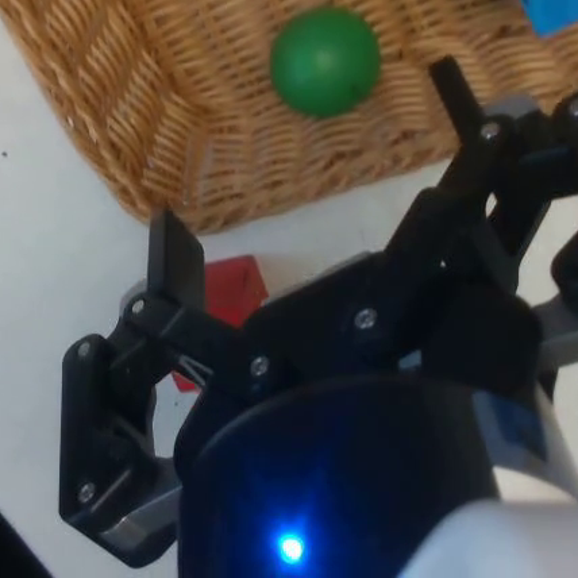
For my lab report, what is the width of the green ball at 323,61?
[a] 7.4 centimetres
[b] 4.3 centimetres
b
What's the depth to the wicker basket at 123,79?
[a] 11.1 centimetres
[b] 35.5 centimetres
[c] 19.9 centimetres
b
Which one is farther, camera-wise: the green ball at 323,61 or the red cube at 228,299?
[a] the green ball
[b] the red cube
b
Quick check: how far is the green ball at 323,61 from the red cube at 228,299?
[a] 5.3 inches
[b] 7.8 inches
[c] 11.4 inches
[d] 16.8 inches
a
